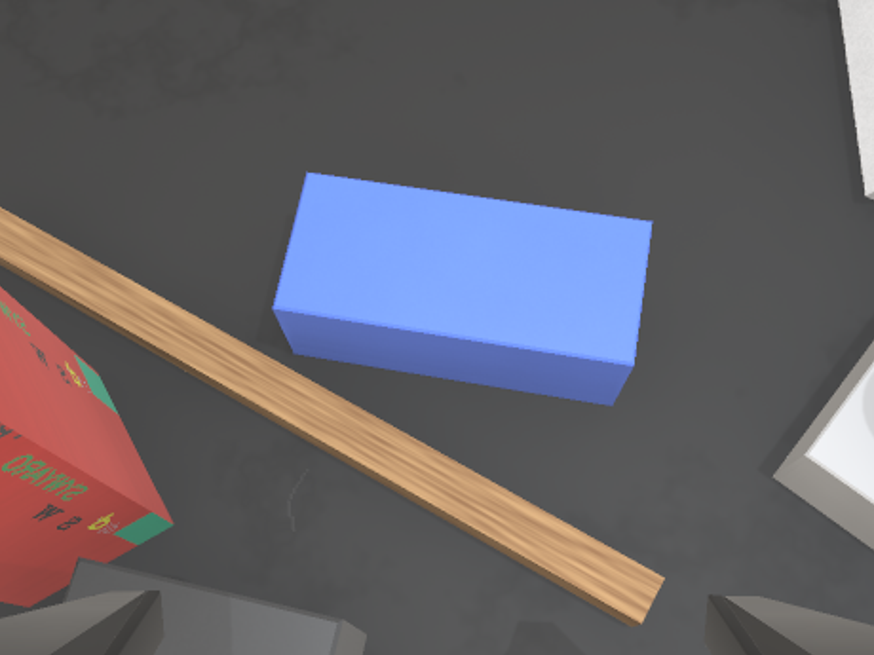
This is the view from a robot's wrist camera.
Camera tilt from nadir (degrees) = 22 degrees
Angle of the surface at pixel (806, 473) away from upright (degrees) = 0 degrees
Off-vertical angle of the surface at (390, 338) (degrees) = 0 degrees
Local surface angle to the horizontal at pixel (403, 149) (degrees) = 0 degrees
